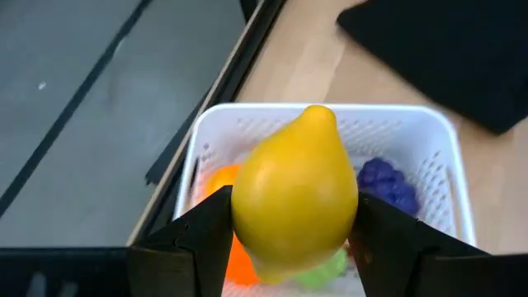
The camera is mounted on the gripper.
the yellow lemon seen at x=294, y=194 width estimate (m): 0.04
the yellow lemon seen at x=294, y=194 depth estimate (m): 0.07
